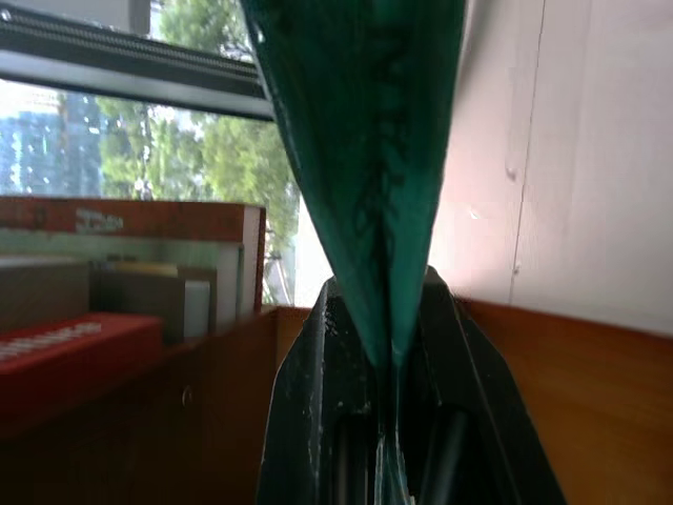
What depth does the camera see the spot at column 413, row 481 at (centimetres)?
6.3 cm

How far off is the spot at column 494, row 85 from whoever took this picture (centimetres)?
32.1 cm

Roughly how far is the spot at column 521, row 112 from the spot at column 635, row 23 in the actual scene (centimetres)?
8.1 cm

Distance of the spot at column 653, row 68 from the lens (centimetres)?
23.8 cm

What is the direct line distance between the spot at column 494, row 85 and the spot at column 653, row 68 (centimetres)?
10.6 cm

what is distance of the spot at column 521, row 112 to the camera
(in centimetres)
30.6 cm

